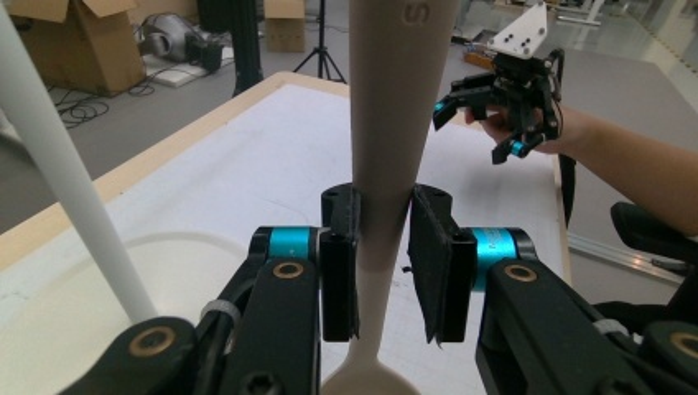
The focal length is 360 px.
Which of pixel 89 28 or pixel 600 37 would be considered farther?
pixel 600 37

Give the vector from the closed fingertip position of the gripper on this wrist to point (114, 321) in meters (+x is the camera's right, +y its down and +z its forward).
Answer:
(-0.201, 0.094, 0.176)

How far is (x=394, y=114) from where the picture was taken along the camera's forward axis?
0.078 metres

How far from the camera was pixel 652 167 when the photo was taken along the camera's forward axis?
42.7cm

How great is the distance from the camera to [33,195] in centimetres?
131.1

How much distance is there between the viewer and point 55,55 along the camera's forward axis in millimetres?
1891

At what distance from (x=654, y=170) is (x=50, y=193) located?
1.734 m

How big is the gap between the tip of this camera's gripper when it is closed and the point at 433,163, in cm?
44.1

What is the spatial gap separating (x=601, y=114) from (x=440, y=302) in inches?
110.73

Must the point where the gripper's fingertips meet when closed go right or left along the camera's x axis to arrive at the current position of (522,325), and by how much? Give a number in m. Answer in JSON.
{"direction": "right", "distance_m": 0.018}

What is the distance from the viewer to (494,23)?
339.8 cm

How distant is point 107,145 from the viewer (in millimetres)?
1589

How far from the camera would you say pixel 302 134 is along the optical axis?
570 mm

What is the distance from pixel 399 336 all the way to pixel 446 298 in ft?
0.833

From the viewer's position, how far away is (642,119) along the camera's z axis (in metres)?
2.294

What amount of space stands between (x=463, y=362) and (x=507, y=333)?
27.2 cm

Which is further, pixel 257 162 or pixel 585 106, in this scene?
pixel 585 106

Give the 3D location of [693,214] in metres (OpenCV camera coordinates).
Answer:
(0.413, 0.021, 0.426)

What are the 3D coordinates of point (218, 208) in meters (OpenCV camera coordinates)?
(-0.155, 0.013, 0.422)

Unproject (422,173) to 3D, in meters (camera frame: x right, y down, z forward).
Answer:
(0.104, -0.034, 0.512)

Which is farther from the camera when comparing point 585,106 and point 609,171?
point 585,106

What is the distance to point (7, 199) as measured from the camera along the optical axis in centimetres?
128.2

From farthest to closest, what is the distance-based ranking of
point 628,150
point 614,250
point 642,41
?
point 642,41 → point 614,250 → point 628,150

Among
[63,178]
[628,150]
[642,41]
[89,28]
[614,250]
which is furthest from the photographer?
[642,41]

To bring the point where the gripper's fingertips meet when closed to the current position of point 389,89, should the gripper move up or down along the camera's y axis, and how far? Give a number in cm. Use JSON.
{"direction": "up", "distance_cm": 3.0}

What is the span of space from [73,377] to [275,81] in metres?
0.639

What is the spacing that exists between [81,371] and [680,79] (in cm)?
398.7
